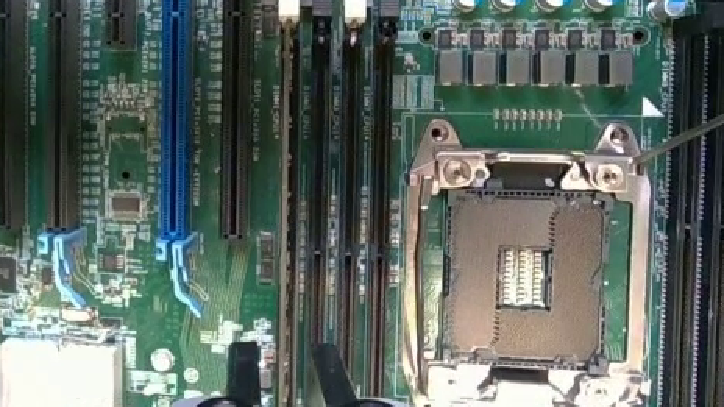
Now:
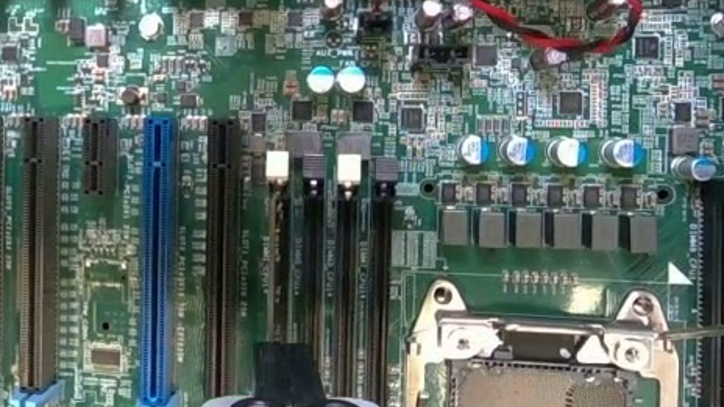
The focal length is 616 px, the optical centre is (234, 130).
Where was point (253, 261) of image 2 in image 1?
[264, 108]
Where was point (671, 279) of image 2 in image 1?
[645, 112]
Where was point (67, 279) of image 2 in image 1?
[89, 132]
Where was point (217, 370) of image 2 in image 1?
[232, 211]
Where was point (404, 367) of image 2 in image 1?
[404, 200]
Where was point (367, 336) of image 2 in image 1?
[370, 173]
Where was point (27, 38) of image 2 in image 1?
out of view
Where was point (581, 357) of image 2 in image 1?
[564, 184]
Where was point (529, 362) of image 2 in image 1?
[517, 190]
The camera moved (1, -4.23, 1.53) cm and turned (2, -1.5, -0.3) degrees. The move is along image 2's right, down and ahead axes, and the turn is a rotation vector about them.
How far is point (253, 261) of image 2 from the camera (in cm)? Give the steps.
In image 1: (264, 108)
Lens distortion: small
With the camera's turn undone = (264, 108) rotated by (-2, 1.5, 0.3) degrees = (280, 130)
Shift in y = 130 - 261 = -131 px
Pixels from centre = 130 - 130 = 0 px
Depth = (focal length × move down - pixels from centre × move ahead) / shift = (616 × (-4.23) - 0 × 1.53) / (-131) = (-2605.68 - 0) / (-131) = -2605.68 / (-131) = 19.9 cm
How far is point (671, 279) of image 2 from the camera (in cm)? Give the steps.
In image 1: (645, 112)
Lens distortion: small
With the camera's turn undone = (645, 112) rotated by (-2, 1.5, 0.3) degrees = (669, 136)
Shift in y = 136 - 279 = -143 px
Pixels from centre = 136 - 130 = 6 px
Depth = (focal length × move down - pixels from centre × move ahead) / shift = (616 × (-4.23) - 6 × 1.53) / (-143) = (-2605.68 - 9.18) / (-143) = -2614.86 / (-143) = 18.3 cm
